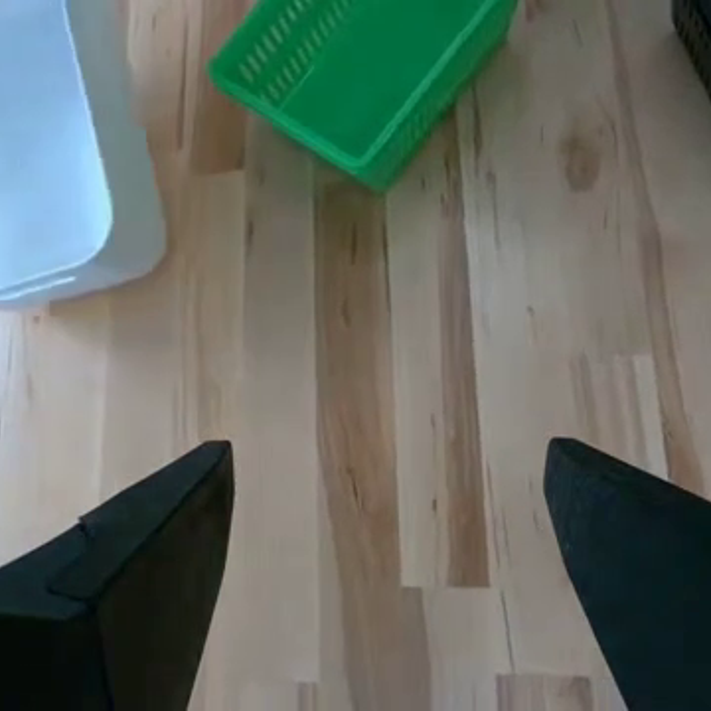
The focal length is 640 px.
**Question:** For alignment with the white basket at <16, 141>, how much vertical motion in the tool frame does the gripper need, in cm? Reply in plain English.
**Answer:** That's 4.9 centimeters up, gripper frame.

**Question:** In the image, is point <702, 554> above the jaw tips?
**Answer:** No.

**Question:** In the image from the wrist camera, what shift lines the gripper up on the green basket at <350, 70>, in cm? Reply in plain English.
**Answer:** 0.5 centimeters to the left and 9.0 centimeters up, then it's aligned.

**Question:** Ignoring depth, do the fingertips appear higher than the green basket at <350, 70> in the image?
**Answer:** No.

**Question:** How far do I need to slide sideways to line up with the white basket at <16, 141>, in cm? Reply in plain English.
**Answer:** 22.5 centimeters to the left or so.

